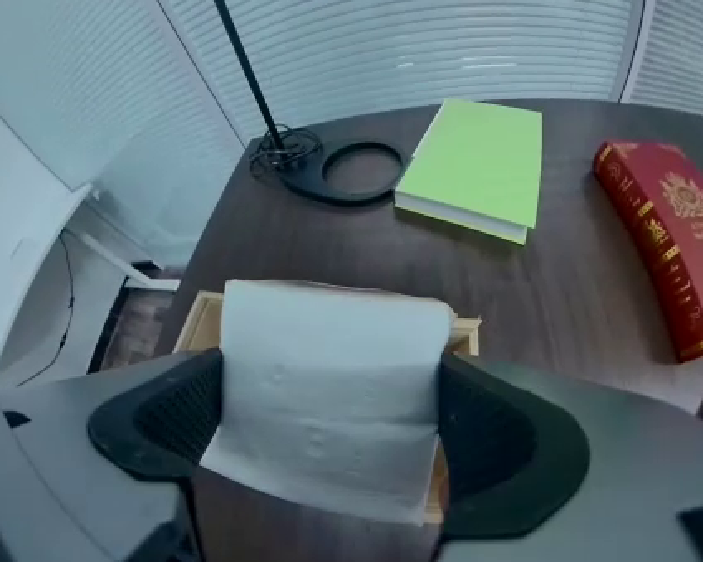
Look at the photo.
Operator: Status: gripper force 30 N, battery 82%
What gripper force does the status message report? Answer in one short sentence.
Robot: The reported gripper force is 30 N.
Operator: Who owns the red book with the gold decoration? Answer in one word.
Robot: Unknown
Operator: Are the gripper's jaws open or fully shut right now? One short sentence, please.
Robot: The jaws are open, with a white sheet-like item between them.
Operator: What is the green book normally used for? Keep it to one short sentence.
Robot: A book is normally used for reading.
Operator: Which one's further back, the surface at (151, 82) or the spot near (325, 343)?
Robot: surface at (151, 82)
